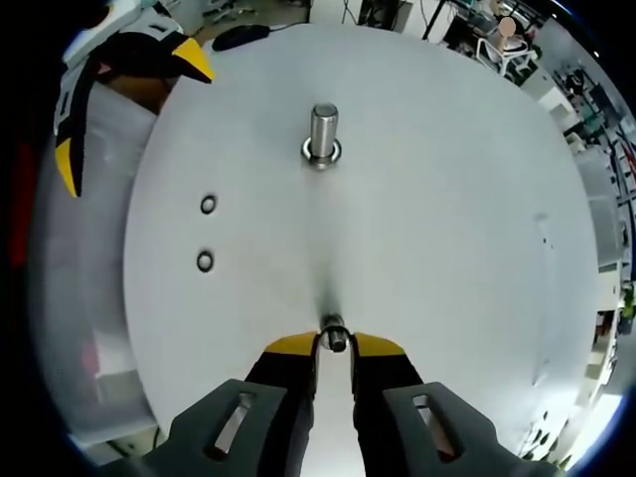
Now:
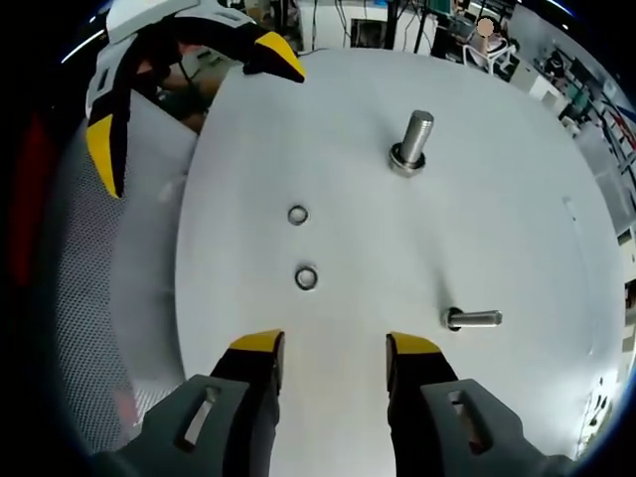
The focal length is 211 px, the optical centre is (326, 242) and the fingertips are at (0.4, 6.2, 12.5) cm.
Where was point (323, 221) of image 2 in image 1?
[229, 211]
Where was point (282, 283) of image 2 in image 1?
[188, 264]
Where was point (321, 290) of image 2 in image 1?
[215, 275]
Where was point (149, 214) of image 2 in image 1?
[109, 191]
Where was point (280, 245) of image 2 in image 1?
[190, 231]
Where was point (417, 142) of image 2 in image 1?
[325, 137]
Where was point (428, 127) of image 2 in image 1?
[332, 123]
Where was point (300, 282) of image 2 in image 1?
[200, 264]
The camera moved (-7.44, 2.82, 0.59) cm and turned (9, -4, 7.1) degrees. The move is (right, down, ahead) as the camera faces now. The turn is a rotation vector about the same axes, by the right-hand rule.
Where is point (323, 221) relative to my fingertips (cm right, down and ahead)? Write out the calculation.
In image 1: (229, 211)
Lens distortion: too large to triangulate
Depth by eye ~ 17.2 cm
Right of the camera = (x - centre x) * depth / focal length = (323 - 326) * 17.2 / 211 = -0.2 cm
Down from the camera = (y - centre y) * depth / focal length = (221 - 242) * 17.2 / 211 = -1.7 cm
From the fingertips = (right, down, depth) - fingertips = (-0.2, -1.7, 17.2) - (0.4, 6.2, 12.5) = (-0.6, -7.9, 4.7) cm
Is that point where the fingertips would close? no
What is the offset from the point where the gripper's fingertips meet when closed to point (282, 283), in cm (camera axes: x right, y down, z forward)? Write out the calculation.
In image 1: (188, 264)
Lens distortion: too large to triangulate
Depth by eye ~ 15.6 cm
Right of the camera = (x - centre x) * depth / focal length = (282 - 326) * 15.6 / 211 = -3.3 cm
Down from the camera = (y - centre y) * depth / focal length = (283 - 242) * 15.6 / 211 = 3.0 cm
From the fingertips = (right, down, depth) - fingertips = (-3.3, 3.0, 15.6) - (0.4, 6.2, 12.5) = (-3.7, -3.2, 3.1) cm
Is that point where the fingertips would close? no
